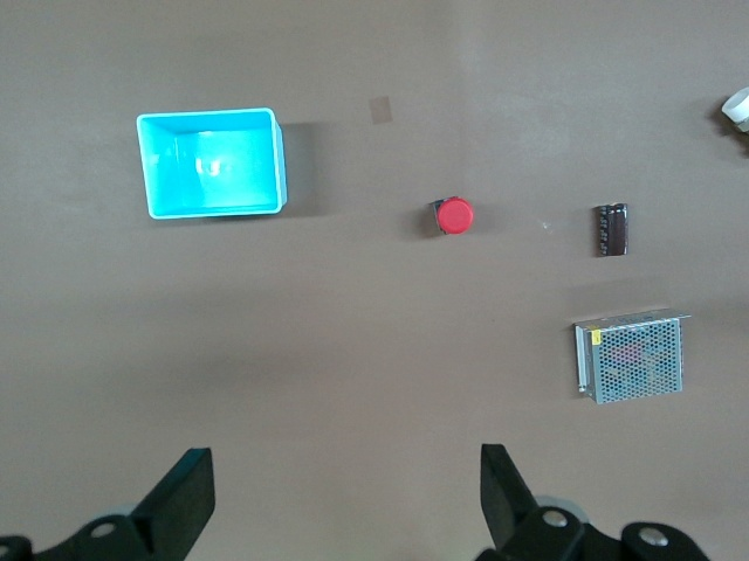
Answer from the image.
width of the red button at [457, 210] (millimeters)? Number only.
38

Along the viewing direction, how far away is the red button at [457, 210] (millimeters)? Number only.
484

